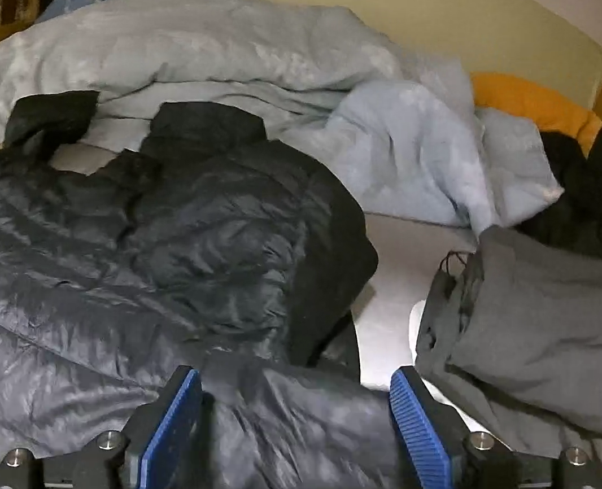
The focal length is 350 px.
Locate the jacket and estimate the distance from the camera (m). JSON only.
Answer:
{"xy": [117, 261], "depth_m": 0.277}

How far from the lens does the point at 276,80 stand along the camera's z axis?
23.91 inches

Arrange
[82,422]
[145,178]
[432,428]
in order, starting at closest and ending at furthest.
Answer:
[432,428] < [82,422] < [145,178]

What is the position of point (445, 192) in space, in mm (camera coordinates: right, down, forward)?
(219, -83, 494)

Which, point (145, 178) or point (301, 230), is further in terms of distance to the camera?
point (145, 178)

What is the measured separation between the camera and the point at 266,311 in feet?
0.766

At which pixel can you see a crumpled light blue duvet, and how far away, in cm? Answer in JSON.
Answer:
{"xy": [197, 51], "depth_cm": 55.4}

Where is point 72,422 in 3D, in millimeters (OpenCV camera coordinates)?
(-135, 100, 150)

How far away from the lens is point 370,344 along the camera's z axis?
0.940 feet

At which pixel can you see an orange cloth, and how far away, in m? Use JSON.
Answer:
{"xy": [530, 105], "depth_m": 0.679}

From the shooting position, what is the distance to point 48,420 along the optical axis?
146mm

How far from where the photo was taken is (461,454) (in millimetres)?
64

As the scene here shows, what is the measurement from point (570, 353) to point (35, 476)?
307 mm

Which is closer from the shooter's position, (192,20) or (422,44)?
(192,20)

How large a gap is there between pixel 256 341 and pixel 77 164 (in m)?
0.447

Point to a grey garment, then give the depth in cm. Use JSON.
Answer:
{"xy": [547, 340], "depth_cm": 20.8}

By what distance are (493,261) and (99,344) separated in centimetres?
30.7

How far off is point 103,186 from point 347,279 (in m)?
0.303

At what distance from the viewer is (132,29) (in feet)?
1.813

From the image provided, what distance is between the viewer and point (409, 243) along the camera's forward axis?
432 millimetres

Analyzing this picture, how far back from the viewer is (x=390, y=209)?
1.582 feet
